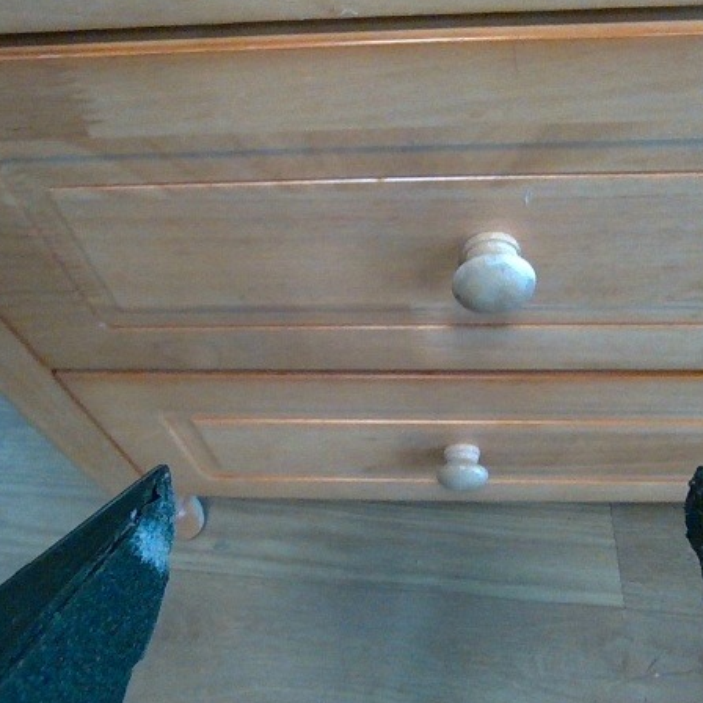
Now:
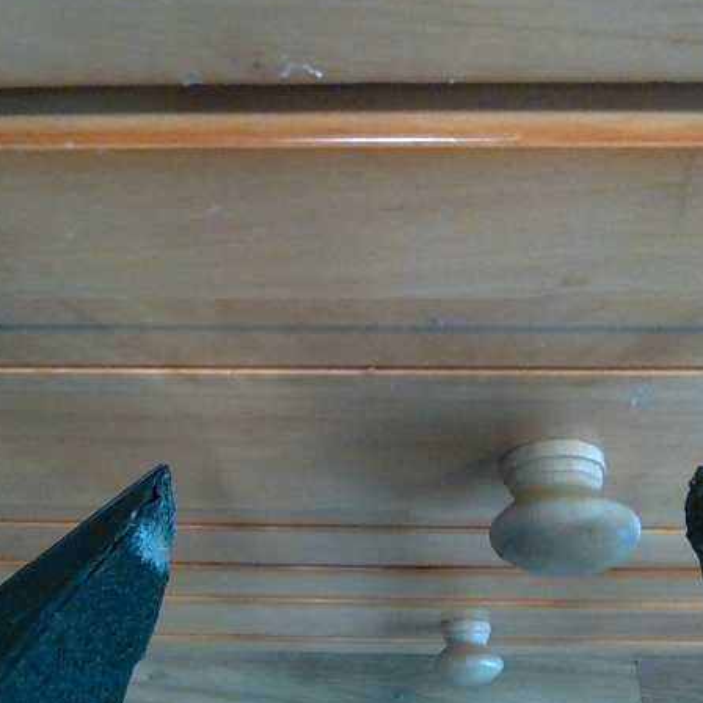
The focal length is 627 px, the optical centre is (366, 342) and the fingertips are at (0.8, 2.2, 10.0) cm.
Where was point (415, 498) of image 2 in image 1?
[413, 289]
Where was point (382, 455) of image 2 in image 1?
[391, 248]
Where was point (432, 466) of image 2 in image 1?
[423, 255]
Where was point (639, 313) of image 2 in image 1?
[516, 135]
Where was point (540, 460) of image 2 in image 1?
[481, 241]
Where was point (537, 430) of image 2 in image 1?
[479, 222]
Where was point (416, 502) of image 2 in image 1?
[414, 294]
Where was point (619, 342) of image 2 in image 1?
[511, 156]
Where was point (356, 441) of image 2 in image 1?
[376, 236]
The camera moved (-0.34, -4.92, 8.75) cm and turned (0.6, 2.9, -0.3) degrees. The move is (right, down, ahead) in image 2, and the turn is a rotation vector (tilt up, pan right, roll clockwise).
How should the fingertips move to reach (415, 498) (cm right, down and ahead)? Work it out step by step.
Match in image 1: (413, 289)
Lens distortion: small
Without the rotation = (413, 289) rotated by (-0.6, -2.9, 0.3) degrees = (381, 296)
Parallax in y = 296 - 498 = -202 px
Pixels from centre = 296 - 342 = -46 px
Depth = (focal length * move down - pixels from centre * move ahead) / parallax = (627 * (-4.92) - (-46) * 8.75) / (-202) = (-3084.84 - (-402.5)) / (-202) = -2682.34 / (-202) = 13.3 cm
Right of the camera = (x - centre x) * depth / focal length = (415 - 366) * 13.3 / 627 = 1.0 cm
Down from the camera = (y - centre y) * depth / focal length = (498 - 342) * 13.3 / 627 = 3.3 cm
From the fingertips = (right, down, depth) - fingertips = (1.0, 3.3, 13.3) - (0.8, 2.2, 10.0) = (0.2, 1.1, 3.3) cm
Would closing now pinch that exact spot? no
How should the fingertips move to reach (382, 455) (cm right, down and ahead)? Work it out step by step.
Match in image 1: (391, 248)
Lens distortion: small
Without the rotation = (391, 248) rotated by (-0.6, -2.9, 0.3) degrees = (360, 255)
Parallax in y = 255 - 455 = -200 px
Pixels from centre = 255 - 342 = -87 px
Depth = (focal length * move down - pixels from centre * move ahead) / parallax = (627 * (-4.92) - (-87) * 8.75) / (-200) = (-3084.84 - (-761.25)) / (-200) = -2323.59 / (-200) = 11.6 cm
Right of the camera = (x - centre x) * depth / focal length = (382 - 366) * 11.6 / 627 = 0.3 cm
Down from the camera = (y - centre y) * depth / focal length = (455 - 342) * 11.6 / 627 = 2.1 cm
From the fingertips = (right, down, depth) - fingertips = (0.3, 2.1, 11.6) - (0.8, 2.2, 10.0) = (-0.5, -0.1, 1.6) cm
Would closing now pinch that exact spot? maybe
